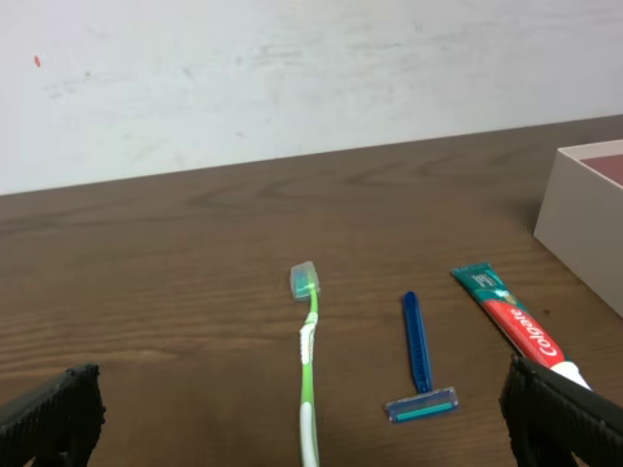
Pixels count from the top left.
Operator: If I tell you to grab whichever is farther left in the image, which do you take, the toothpaste tube near x=534, y=344 or the green toothbrush near x=304, y=273?
Robot: The green toothbrush.
Operator: Which of the gripper's sides, right or left, faces the toothpaste tube near x=534, y=344 from the wrist camera's view?
Robot: Right.
